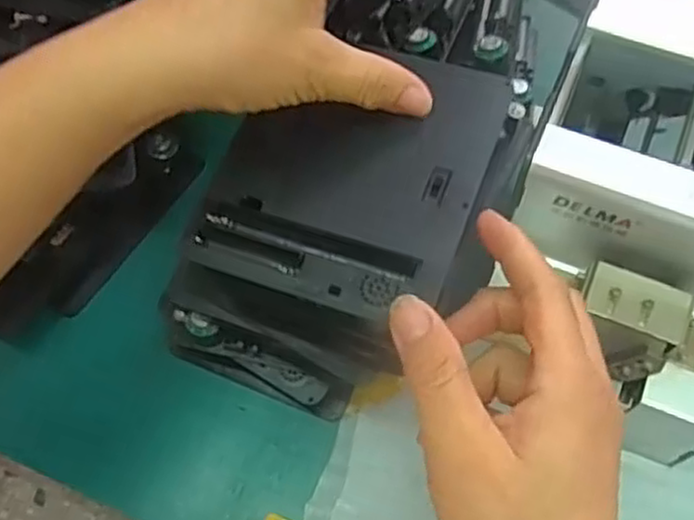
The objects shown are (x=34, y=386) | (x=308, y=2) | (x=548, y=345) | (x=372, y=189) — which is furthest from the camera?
(x=34, y=386)

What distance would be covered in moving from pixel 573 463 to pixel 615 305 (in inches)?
4.07

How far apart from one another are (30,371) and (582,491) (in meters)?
0.318

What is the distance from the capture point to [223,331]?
394 mm

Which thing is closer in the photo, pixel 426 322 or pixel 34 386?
pixel 426 322

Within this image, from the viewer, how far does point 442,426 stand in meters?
0.249

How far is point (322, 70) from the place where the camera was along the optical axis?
0.294m

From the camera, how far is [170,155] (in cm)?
46.6

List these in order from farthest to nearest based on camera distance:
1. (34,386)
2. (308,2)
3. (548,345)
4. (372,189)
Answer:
(34,386) → (372,189) → (308,2) → (548,345)

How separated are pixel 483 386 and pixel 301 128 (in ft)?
0.470

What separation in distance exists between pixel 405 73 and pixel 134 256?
22.6cm

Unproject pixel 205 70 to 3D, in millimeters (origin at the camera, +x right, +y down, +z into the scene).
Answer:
(-53, -71, 274)

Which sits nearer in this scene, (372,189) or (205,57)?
(205,57)

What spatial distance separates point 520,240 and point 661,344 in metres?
0.093

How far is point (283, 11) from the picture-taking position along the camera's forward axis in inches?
11.06

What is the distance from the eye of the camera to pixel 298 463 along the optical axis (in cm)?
40.1

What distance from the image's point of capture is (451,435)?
24.7 cm

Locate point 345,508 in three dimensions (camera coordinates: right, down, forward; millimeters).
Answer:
(-1, 132, 388)

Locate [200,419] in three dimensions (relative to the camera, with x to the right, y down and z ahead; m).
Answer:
(-0.084, 0.091, 0.419)

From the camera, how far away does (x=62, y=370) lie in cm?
42.9

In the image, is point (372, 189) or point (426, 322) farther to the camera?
point (372, 189)

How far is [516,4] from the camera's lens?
1.601ft

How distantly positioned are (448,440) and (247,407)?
0.641ft
